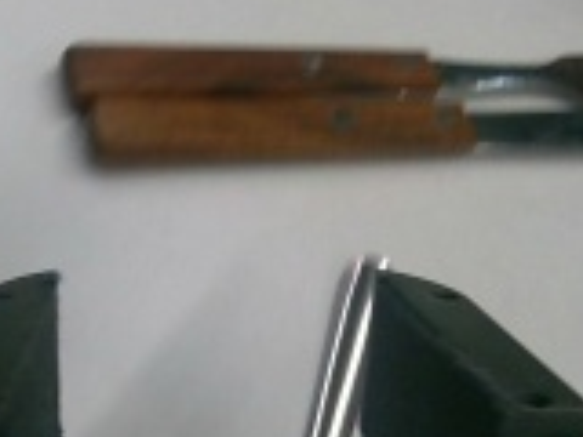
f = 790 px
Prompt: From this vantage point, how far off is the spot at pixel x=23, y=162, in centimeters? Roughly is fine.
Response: It's about 18 cm away.

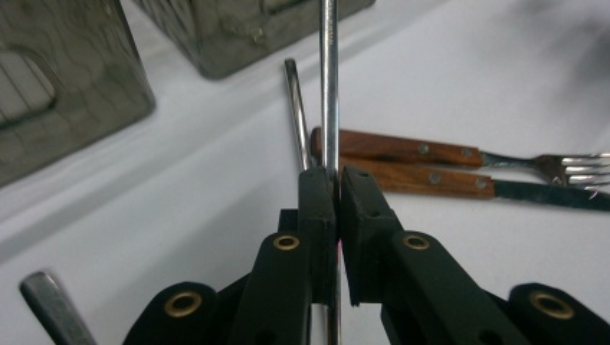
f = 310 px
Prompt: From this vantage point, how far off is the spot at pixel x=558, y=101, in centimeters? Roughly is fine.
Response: It's about 23 cm away.

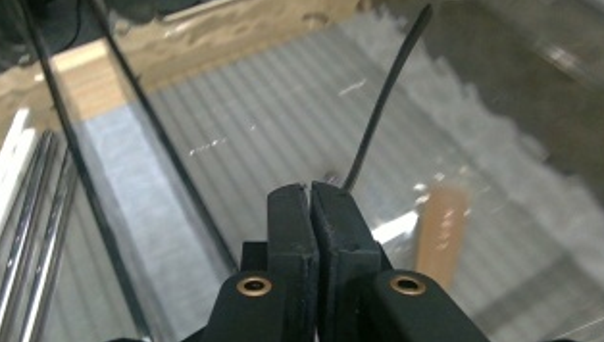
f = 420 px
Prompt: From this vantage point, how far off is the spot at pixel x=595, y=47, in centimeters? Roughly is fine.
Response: It's about 19 cm away.

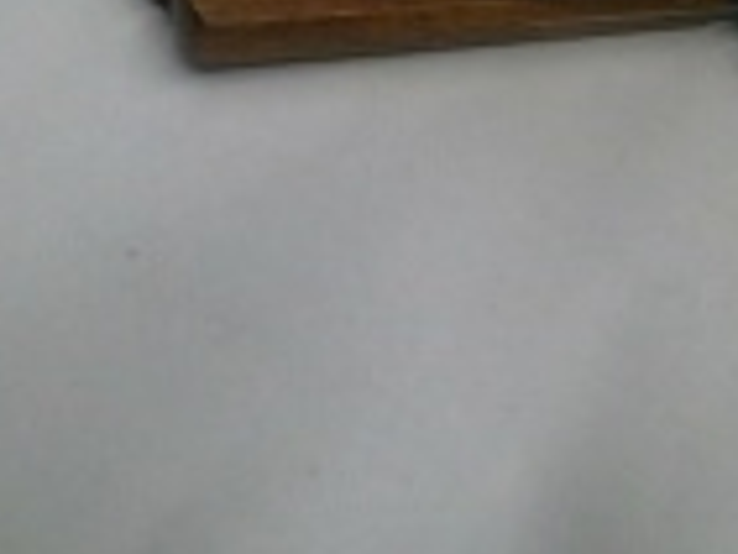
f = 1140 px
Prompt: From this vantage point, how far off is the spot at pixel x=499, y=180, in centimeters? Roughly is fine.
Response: It's about 18 cm away.

